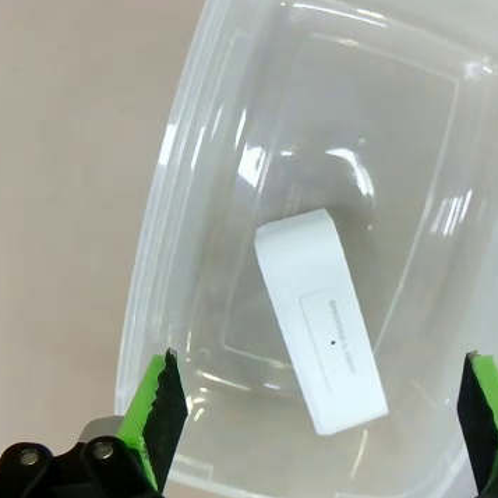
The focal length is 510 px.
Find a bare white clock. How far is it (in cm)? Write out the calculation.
Position in the image: (322, 320)
Edges: (282, 334), (361, 310)
Size in the image = √((361 − 282)² + (334 − 310)²) = 83 px
Physical size ≈ 4.7 cm
Distance from the camera = focal length × physical size / size in the image = 510 × 4.7 / 83 = 28.9 cm
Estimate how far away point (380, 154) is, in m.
0.342
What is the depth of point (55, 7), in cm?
31.9
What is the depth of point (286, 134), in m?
0.338
